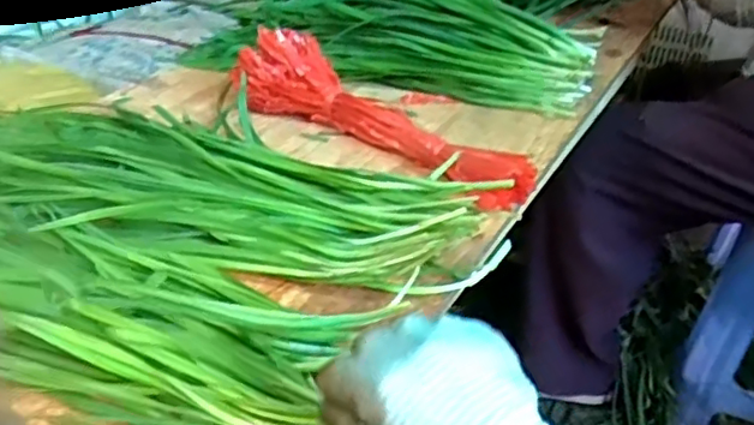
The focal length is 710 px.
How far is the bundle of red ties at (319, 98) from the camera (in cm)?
65.3
